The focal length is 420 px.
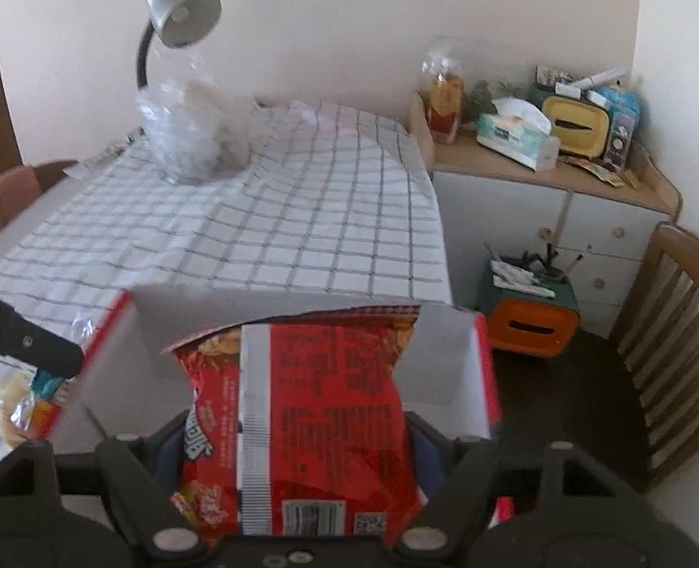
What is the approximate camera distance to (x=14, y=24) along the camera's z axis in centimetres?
79.8

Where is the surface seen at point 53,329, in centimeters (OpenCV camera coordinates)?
(-35.2, 4.8, 41.2)

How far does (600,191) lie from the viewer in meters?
0.757

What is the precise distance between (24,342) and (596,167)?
1.027m

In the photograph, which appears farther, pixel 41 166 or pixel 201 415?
pixel 41 166

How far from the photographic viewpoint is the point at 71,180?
0.774 meters

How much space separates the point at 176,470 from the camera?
4.06 inches

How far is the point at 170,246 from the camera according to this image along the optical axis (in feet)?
1.764

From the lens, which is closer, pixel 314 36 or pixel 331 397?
pixel 331 397

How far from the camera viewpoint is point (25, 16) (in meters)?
0.790

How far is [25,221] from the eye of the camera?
0.635 metres

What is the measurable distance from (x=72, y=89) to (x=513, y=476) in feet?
4.521

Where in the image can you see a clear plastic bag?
(198, 127)

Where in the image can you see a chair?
(691,342)

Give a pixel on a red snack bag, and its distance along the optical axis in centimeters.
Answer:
(306, 422), 11.3 centimeters

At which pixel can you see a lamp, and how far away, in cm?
(176, 20), 63.8 cm

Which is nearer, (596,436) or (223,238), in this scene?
(223,238)

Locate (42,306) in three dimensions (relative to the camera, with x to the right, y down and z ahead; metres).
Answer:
(-0.399, 0.021, 0.443)

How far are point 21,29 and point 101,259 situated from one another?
3.412ft

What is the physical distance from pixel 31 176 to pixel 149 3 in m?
0.500

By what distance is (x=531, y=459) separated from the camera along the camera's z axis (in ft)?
0.265

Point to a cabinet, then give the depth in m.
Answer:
(555,206), 0.775 m
